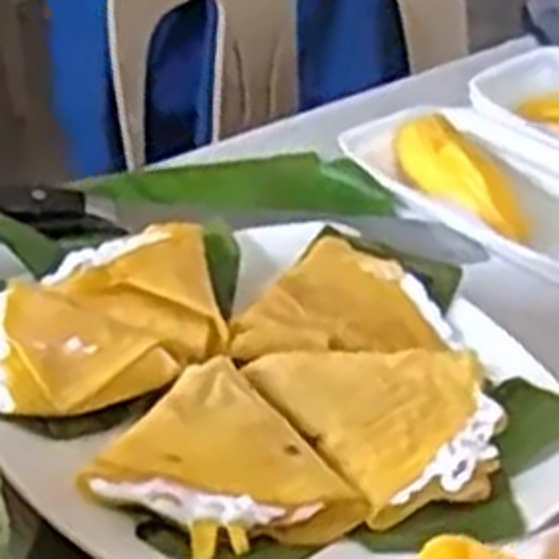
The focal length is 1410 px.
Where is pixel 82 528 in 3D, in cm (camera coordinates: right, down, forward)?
(-6.9, 8.7, 48.8)

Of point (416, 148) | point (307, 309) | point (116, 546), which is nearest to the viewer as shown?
point (116, 546)

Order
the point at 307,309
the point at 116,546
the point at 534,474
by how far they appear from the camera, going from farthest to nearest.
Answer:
the point at 307,309, the point at 534,474, the point at 116,546

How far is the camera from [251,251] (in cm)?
66.1

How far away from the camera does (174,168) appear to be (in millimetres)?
767

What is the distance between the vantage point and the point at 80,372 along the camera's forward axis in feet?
1.81

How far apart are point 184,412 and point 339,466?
0.203ft

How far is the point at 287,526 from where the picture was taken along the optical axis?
19.91 inches

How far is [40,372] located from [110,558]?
0.10 m

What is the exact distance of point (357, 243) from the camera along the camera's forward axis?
662mm

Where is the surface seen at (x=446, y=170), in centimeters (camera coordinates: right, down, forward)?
(9.1, -6.0, 77.2)

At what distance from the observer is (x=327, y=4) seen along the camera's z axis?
1.34 meters

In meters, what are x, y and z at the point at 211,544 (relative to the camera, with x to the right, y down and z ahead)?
(-0.024, 0.092, 0.488)

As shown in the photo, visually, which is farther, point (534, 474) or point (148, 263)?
point (148, 263)

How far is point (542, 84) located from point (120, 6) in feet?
1.22

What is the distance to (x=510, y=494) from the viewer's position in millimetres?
528

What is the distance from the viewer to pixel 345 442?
20.94 inches

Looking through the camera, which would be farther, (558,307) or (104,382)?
(558,307)

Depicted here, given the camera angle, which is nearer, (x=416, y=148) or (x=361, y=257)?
(x=361, y=257)

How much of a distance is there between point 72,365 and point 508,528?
0.595 feet

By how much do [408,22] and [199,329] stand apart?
792 mm

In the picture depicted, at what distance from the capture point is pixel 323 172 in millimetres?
778
